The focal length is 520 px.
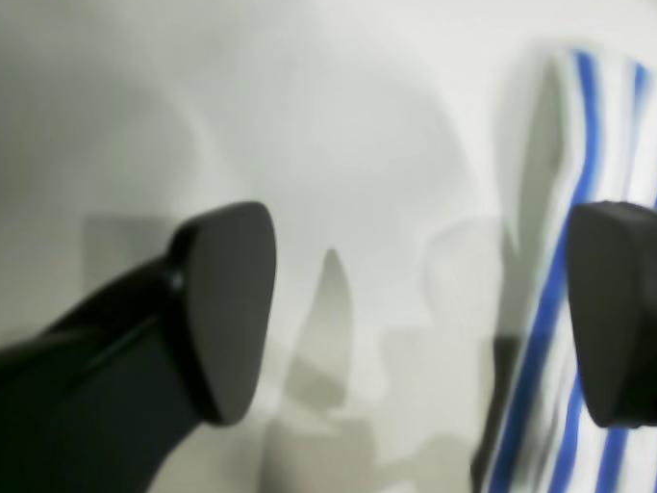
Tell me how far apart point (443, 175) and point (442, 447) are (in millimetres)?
85

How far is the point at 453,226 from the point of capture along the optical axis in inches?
6.28

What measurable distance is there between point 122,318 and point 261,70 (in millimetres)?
123

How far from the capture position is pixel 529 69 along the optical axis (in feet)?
0.510

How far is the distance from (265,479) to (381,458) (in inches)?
1.50

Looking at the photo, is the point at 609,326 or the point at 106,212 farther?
the point at 106,212

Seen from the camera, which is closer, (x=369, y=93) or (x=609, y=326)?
(x=609, y=326)

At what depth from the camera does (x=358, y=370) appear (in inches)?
6.53

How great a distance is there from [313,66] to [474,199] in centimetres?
6.8

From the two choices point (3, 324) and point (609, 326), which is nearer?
point (609, 326)

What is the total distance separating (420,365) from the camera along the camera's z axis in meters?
0.161

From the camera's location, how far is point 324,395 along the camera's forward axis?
168 millimetres

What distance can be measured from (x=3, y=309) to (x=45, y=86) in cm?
7.7

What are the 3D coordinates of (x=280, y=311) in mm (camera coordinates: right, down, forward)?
(-14, 21, 174)

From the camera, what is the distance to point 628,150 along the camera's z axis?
14.5 centimetres

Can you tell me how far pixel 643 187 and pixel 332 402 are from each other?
0.385ft

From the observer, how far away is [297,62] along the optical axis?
176 millimetres

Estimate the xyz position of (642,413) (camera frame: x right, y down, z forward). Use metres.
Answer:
(0.047, 0.026, 0.072)

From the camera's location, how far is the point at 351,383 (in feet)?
0.545

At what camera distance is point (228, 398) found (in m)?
0.092

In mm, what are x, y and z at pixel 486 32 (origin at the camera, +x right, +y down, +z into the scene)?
(50, -68, 160)
